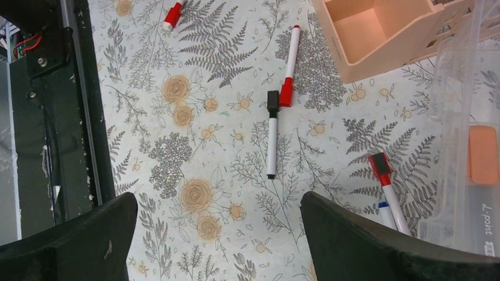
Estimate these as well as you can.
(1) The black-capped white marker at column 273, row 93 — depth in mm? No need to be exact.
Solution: 338
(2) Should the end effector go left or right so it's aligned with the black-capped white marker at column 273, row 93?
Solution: right
